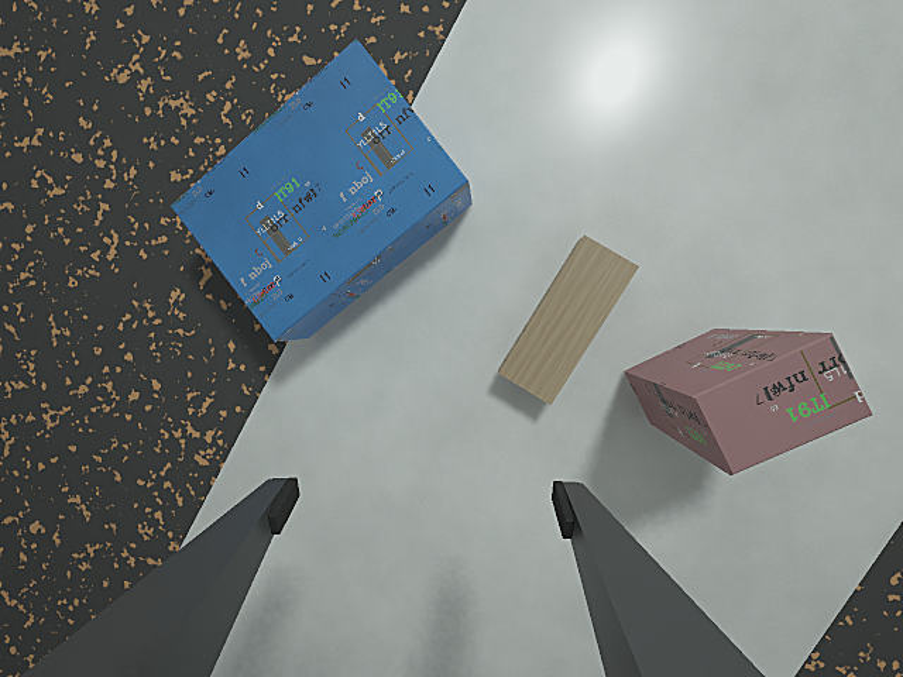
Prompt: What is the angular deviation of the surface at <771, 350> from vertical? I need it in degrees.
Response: around 0°

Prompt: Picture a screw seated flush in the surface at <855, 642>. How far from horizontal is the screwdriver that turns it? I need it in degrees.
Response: around 90°

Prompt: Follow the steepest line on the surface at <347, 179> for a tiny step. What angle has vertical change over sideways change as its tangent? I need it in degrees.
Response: around 0°

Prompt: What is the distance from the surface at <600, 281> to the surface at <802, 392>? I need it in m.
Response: around 0.09 meters

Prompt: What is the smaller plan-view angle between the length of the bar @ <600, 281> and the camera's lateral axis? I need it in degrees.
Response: around 59°

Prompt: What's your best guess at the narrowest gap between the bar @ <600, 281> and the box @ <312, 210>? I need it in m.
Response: around 0.06 meters

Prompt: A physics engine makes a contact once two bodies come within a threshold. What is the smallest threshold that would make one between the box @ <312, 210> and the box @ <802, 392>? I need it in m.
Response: around 0.12 meters

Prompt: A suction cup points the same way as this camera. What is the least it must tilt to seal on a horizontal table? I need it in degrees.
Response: around 6°

